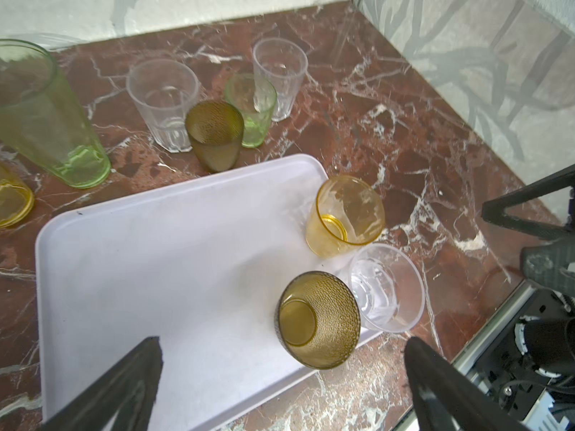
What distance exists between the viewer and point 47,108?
0.217 meters

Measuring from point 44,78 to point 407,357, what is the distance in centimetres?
37.5

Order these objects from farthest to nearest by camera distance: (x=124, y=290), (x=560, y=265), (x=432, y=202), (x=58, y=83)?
(x=432, y=202)
(x=124, y=290)
(x=58, y=83)
(x=560, y=265)

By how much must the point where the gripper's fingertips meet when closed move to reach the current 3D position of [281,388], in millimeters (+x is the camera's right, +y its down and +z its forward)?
(-5, 129, 172)

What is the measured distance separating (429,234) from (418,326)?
14.2 centimetres

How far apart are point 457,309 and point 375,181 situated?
0.217 metres

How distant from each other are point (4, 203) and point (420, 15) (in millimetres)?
837

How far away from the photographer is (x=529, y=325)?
340 mm

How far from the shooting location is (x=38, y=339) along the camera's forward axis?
25.1 cm

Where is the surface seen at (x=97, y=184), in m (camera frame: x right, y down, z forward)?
(-0.259, -0.040, 0.326)

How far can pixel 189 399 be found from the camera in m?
0.255

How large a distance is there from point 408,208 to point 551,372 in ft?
0.861

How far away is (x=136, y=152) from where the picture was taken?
35.6cm

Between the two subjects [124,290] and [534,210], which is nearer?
[124,290]

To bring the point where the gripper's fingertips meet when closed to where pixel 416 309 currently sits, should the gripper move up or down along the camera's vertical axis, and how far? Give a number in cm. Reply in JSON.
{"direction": "down", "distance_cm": 4.1}

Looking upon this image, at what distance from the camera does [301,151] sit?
419 mm

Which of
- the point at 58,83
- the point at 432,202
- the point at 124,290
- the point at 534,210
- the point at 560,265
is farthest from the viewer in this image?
the point at 534,210

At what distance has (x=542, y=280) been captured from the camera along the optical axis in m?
0.128

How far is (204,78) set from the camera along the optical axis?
1.447 ft

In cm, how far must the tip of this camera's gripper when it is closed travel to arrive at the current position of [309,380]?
23.2

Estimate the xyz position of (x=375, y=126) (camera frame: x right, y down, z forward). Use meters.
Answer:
(0.173, -0.163, 0.478)

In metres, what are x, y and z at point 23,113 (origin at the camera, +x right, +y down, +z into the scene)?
(-0.229, -0.083, 0.206)

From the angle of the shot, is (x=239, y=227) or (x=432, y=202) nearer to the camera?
(x=239, y=227)

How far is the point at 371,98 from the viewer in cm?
50.9

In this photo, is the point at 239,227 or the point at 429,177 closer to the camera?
the point at 239,227

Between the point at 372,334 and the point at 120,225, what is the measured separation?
35.2 centimetres

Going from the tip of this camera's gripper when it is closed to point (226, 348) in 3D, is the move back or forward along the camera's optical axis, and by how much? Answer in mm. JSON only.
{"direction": "forward", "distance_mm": 184}
